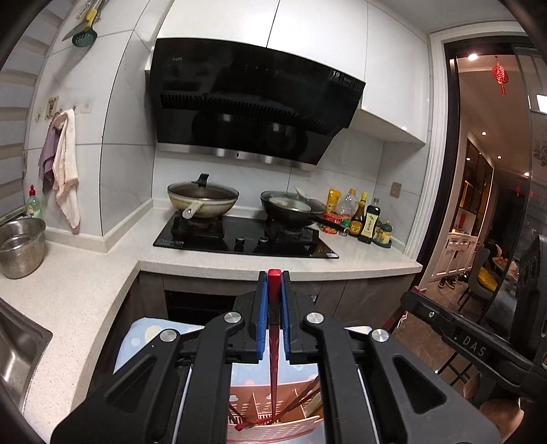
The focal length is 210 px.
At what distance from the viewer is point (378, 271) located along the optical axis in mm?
825

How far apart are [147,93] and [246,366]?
102.5cm

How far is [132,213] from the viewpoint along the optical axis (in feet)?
2.557

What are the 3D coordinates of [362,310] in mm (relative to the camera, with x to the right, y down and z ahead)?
(442, 445, 916)

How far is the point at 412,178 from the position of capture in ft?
3.398

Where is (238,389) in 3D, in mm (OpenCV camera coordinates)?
(-47, 224, 212)

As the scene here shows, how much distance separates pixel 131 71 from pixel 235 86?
41.0 cm

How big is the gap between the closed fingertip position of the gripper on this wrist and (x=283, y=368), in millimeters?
389

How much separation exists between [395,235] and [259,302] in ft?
4.291

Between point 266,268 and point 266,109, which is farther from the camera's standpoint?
point 266,109

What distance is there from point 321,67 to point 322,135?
0.387 meters

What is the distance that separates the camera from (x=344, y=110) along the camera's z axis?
79.4cm

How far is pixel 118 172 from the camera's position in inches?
23.47

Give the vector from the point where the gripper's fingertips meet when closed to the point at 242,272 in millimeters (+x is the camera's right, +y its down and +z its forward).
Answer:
(-101, 131, 535)

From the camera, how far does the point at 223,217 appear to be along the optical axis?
111.7cm

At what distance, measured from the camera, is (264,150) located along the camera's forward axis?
41.08 inches

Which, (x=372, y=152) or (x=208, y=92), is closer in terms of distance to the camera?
(x=208, y=92)

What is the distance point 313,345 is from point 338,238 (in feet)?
3.732

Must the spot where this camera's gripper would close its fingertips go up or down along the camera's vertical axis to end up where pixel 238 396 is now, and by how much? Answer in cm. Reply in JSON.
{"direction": "down", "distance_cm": 21.4}

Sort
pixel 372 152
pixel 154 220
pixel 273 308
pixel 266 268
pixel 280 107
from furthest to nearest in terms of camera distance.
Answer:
pixel 372 152 → pixel 154 220 → pixel 280 107 → pixel 266 268 → pixel 273 308

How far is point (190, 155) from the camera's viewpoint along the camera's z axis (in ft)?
3.418

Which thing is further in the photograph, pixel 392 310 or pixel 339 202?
pixel 339 202

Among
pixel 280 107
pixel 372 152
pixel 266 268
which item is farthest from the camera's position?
pixel 372 152

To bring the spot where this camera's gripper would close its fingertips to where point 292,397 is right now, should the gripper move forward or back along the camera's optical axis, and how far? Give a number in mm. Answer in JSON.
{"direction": "forward", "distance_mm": 108}

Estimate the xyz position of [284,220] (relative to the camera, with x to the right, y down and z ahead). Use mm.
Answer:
(48, -7, 925)

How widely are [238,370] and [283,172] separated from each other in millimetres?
1037

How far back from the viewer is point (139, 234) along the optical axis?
0.722 m
